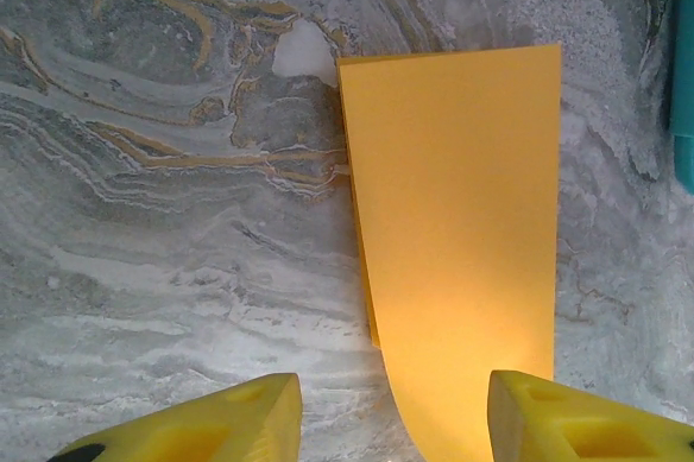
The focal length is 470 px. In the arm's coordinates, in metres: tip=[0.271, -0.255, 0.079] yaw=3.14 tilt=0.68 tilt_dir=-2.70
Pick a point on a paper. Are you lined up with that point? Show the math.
Paper: at (453, 133)
Where the gripper would land, going straight down: (268, 306)
Error right in the picture ≈ 0.065 m
Error up in the picture ≈ 0.053 m
Picture right, in the arm's axes = (cos(yaw), sin(yaw)) = (cos(3.14), sin(3.14)) = (-1.000, 0.002)
Picture up, in the arm's axes = (-sin(yaw), cos(yaw)) = (-0.002, -1.000)
Move = error right * picture right + error up * picture up = 0.065 * (-1.000, 0.002) + 0.053 * (-0.002, -1.000) = (-0.065, -0.053) m
Target = tip + move = (0.271, -0.255) + (-0.065, -0.053) = (0.206, -0.308) m
Distance to move = sqrt((-0.065)^2 + (-0.053)^2) = 0.084 m
Lined up (within 0.02 m)? 0.084 >= 0.02, so no
